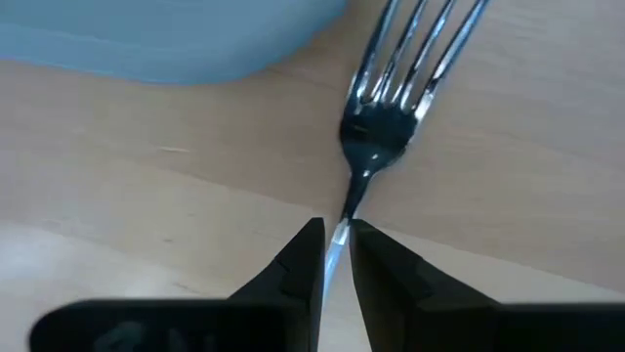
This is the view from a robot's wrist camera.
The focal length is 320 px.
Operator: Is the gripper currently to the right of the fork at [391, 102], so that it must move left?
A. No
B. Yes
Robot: A
